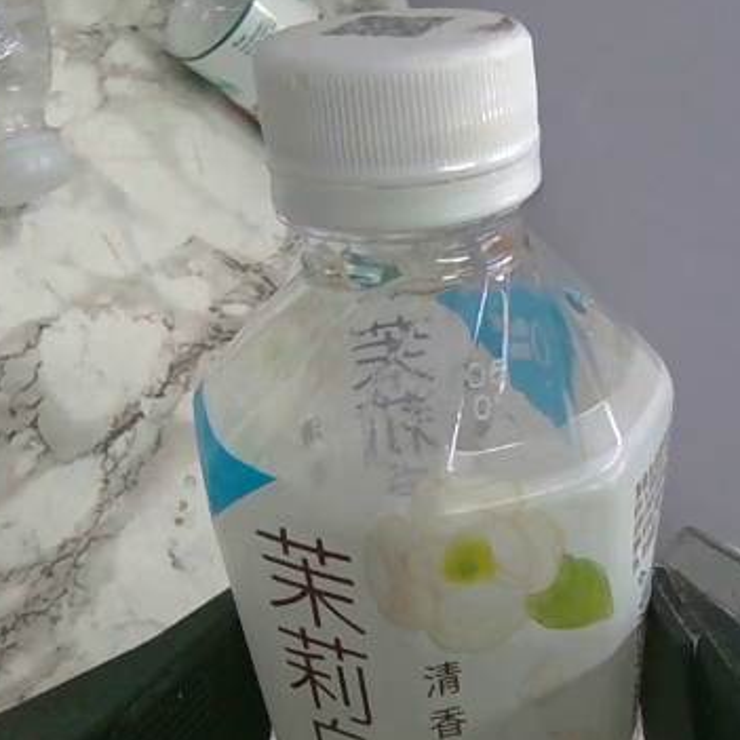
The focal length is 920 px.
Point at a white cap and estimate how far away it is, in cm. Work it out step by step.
Pixel: (399, 91)
Endpoints: (265, 133), (536, 109)
Span in pixels = sqrt((536 - 265)**2 + (133 - 109)**2) = 272 px
Actual span ~ 2.9 cm
Distance from the camera = focal length * actual span / span in pixels = 920 * 2.9 / 272 = 9.8 cm
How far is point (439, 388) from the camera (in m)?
0.101
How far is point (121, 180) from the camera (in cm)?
39.5
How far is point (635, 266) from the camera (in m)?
0.706
